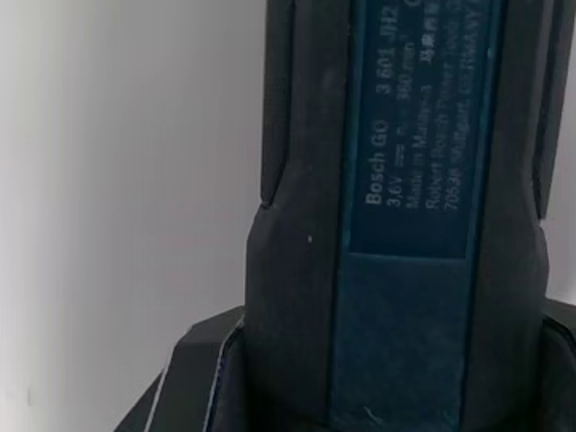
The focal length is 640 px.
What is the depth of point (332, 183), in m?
0.07
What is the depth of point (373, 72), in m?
0.06
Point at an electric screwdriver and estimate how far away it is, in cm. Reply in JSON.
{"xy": [421, 10], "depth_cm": 6.1}
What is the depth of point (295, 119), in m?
0.07
